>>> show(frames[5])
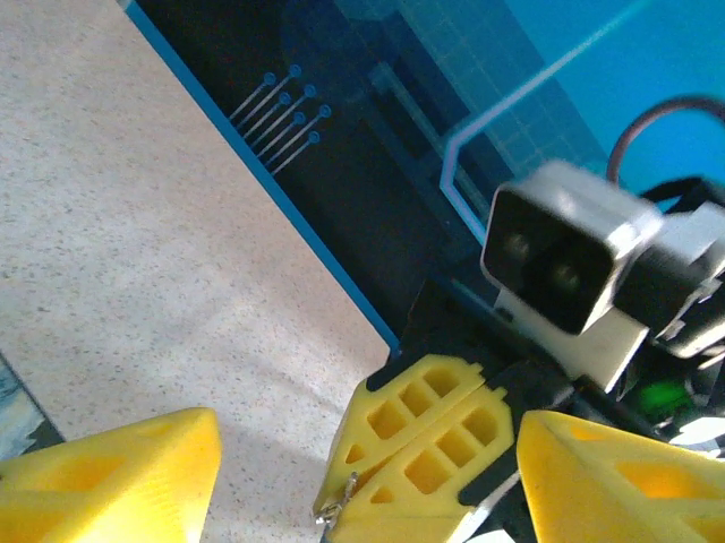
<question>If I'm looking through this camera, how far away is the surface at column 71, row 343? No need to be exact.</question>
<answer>The surface at column 71, row 343 has a depth from the camera of 0.31 meters.</answer>
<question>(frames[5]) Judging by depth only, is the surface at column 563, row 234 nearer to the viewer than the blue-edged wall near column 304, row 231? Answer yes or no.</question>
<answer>yes</answer>
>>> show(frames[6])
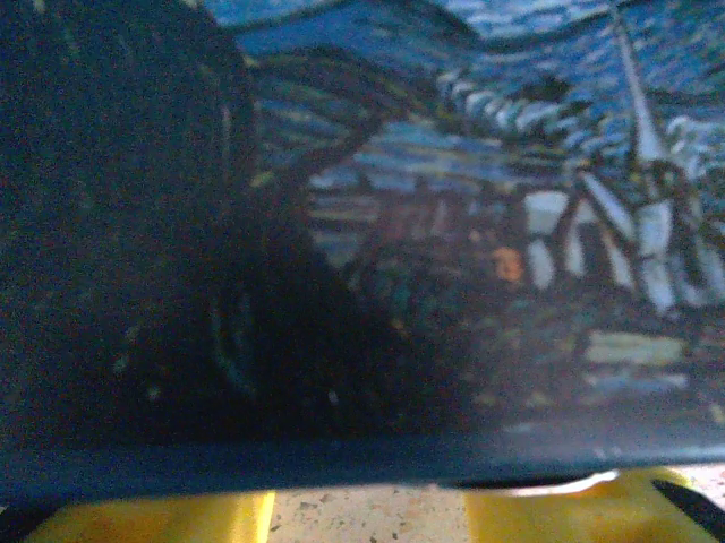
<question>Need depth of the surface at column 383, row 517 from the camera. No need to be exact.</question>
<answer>The range from the camera to the surface at column 383, row 517 is 0.09 meters.</answer>
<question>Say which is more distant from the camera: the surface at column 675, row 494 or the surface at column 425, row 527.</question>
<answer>Of the surface at column 675, row 494 and the surface at column 425, row 527, the one sitting further away is the surface at column 425, row 527.</answer>
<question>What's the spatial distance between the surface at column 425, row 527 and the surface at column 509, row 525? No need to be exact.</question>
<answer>The real-world distance between the surface at column 425, row 527 and the surface at column 509, row 525 is approximately 0.04 meters.</answer>
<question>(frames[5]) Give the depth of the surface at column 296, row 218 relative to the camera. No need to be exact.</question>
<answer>In camera coordinates, the surface at column 296, row 218 has a depth of 0.71 meters.</answer>
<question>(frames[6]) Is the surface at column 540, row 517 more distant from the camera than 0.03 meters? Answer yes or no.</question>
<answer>yes</answer>
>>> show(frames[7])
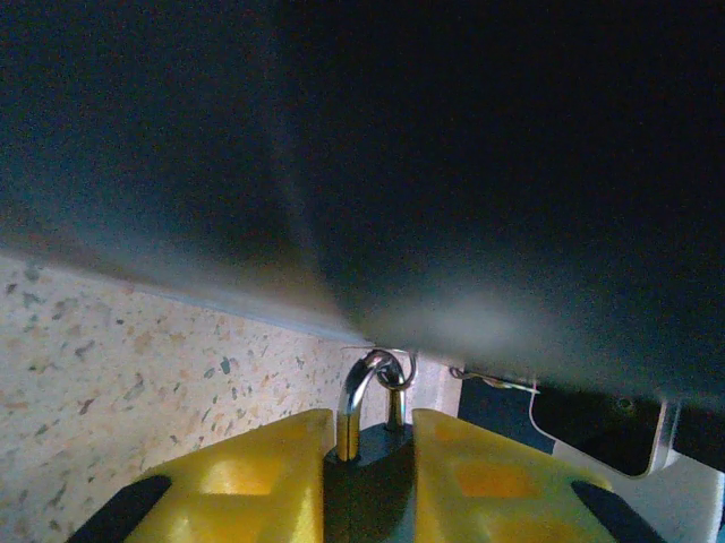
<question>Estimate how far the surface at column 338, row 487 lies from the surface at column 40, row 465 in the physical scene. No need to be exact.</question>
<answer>A straight line from the surface at column 40, row 465 to the surface at column 338, row 487 would be 0.05 meters long.</answer>
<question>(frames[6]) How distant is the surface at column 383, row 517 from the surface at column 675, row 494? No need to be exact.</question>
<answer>The estimated distance from the surface at column 383, row 517 to the surface at column 675, row 494 is 0.06 meters.</answer>
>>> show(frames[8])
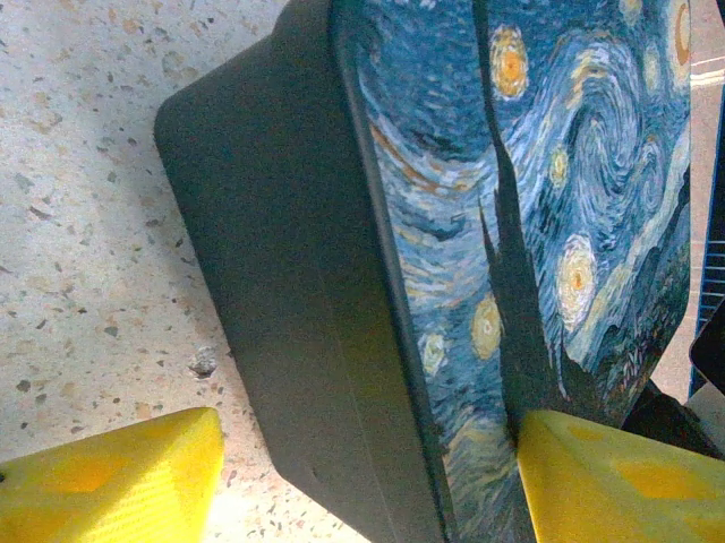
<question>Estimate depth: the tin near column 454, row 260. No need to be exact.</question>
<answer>From the lens, the tin near column 454, row 260 is about 0.07 meters away.</answer>
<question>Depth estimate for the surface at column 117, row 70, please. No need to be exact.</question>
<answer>The camera is separated from the surface at column 117, row 70 by 0.10 meters.</answer>
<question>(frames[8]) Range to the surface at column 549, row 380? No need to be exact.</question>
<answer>From the lens, the surface at column 549, row 380 is about 0.10 meters away.</answer>
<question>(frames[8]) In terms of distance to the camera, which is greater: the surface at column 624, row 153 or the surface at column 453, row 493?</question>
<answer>Of the surface at column 624, row 153 and the surface at column 453, row 493, the more remote from the camera is the surface at column 624, row 153.</answer>
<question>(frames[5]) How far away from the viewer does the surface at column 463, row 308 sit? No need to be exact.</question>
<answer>The depth at the surface at column 463, row 308 is 0.17 meters.</answer>
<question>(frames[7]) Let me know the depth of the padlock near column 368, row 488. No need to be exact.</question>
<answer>The distance from the camera to the padlock near column 368, row 488 is 0.08 meters.</answer>
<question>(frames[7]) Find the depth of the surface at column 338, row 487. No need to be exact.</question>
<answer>The depth of the surface at column 338, row 487 is 0.07 meters.</answer>
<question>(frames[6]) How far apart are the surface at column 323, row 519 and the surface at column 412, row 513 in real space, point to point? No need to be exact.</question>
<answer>In the real scene, the surface at column 323, row 519 and the surface at column 412, row 513 are separated by 0.02 meters, point to point.</answer>
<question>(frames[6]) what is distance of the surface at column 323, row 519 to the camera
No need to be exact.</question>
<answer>The surface at column 323, row 519 sits 0.09 meters from the camera.</answer>
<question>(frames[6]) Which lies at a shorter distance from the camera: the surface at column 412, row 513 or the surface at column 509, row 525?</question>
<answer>Between the surface at column 412, row 513 and the surface at column 509, row 525, the lens is nearest to the surface at column 509, row 525.</answer>
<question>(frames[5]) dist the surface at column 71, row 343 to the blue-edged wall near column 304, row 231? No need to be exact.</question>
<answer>The 3D distance between the surface at column 71, row 343 and the blue-edged wall near column 304, row 231 comes to 0.43 meters.</answer>
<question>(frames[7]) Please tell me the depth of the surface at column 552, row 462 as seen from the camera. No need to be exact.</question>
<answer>Seen from the camera, the surface at column 552, row 462 lies at a depth of 0.07 meters.</answer>
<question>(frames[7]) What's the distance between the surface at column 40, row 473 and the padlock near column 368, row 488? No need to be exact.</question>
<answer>Measured point to point, the surface at column 40, row 473 and the padlock near column 368, row 488 are 0.05 meters apart.</answer>
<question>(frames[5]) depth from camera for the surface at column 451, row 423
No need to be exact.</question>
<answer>The surface at column 451, row 423 lies at roughly 0.14 meters from the camera.</answer>
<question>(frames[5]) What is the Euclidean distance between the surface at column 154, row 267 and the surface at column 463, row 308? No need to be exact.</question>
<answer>The segment joining the surface at column 154, row 267 and the surface at column 463, row 308 has a length of 0.33 meters.</answer>
